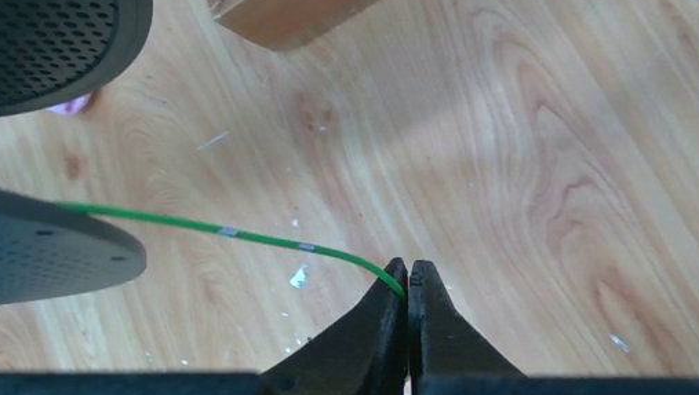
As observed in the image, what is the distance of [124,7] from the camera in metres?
0.146

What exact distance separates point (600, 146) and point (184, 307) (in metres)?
0.238

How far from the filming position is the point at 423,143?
0.945ft

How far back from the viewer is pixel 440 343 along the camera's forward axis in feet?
0.296

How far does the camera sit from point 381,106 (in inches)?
11.81

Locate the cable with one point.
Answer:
[230,233]

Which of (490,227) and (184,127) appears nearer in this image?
(490,227)

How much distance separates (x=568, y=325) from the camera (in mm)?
251

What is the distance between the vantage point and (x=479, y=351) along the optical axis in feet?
0.282

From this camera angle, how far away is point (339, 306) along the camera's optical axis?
0.302 meters

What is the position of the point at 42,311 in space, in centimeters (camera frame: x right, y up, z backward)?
(-18.7, -7.1, -39.5)

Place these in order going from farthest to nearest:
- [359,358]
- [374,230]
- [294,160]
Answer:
[294,160] > [374,230] > [359,358]

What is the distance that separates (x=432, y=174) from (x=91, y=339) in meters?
0.231

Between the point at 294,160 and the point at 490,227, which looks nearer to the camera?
the point at 490,227

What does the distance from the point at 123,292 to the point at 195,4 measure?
172 mm

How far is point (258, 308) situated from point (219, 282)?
28mm

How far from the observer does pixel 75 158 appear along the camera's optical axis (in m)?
0.392

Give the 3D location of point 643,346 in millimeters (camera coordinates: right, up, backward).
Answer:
(124, -63, -236)
